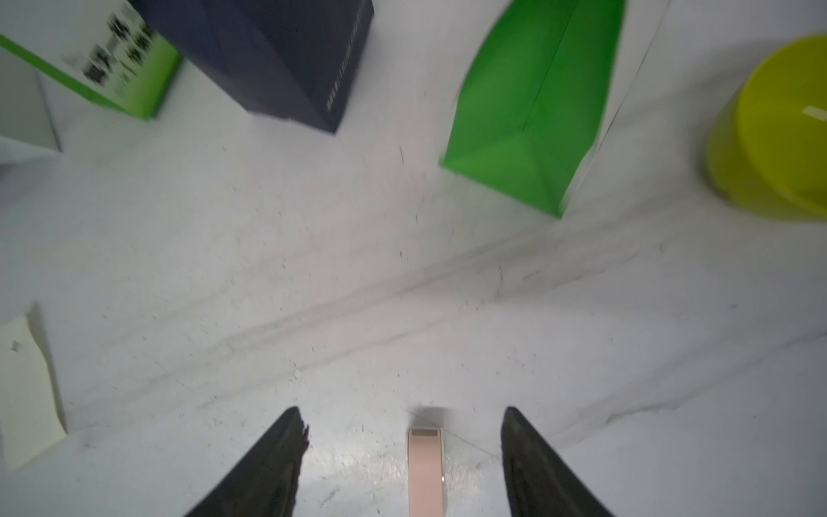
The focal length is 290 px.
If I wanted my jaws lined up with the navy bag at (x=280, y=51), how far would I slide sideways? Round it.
Left by 3 inches.
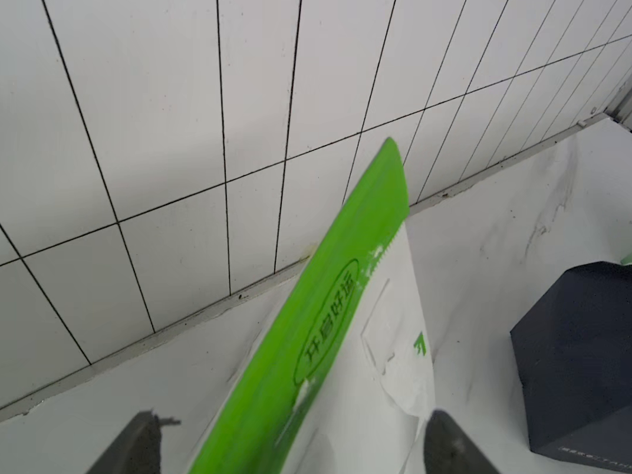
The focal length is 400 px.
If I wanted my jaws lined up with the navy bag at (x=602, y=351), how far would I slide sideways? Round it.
Right by 8 inches.
